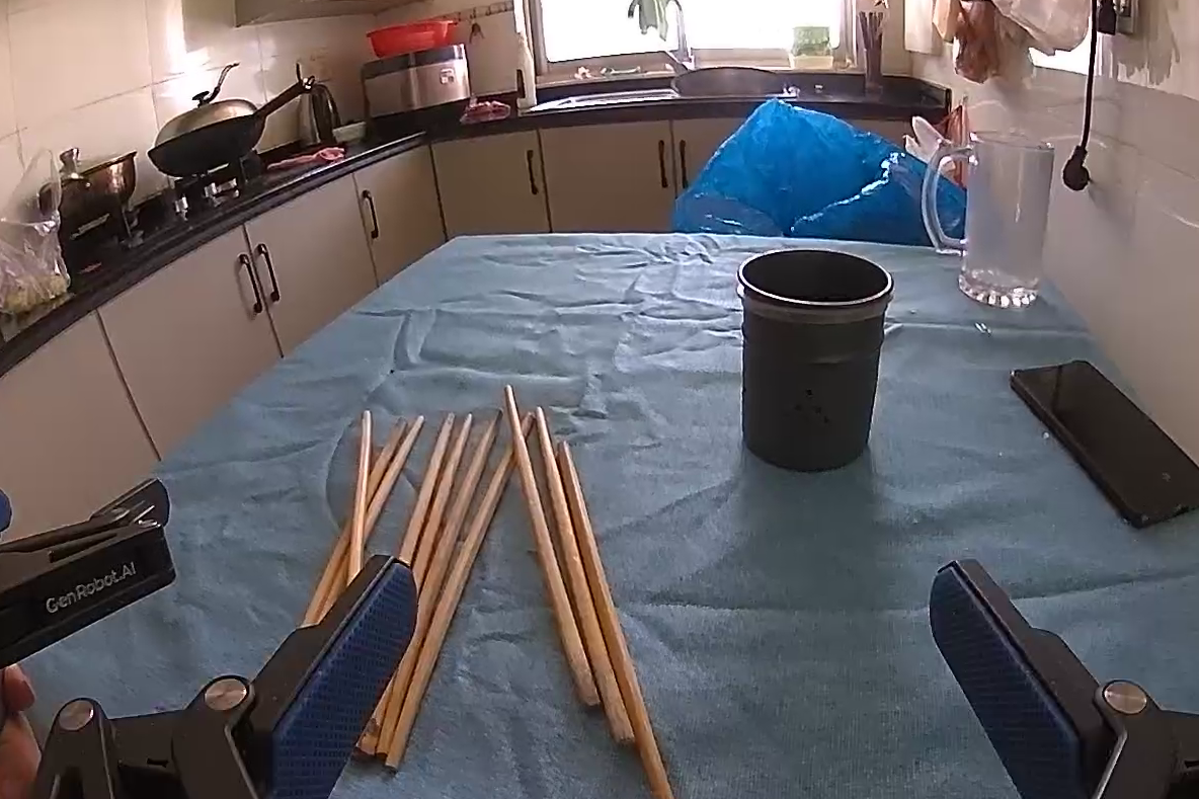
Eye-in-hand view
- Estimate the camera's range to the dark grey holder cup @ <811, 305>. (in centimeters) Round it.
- 28 centimeters
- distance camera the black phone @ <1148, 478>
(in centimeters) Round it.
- 28 centimeters
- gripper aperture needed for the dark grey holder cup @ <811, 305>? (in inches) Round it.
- 3 inches
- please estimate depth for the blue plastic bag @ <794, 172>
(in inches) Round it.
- 35 inches
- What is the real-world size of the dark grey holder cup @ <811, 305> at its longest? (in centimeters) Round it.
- 12 centimeters
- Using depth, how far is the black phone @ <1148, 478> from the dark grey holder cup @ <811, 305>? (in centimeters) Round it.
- 23 centimeters
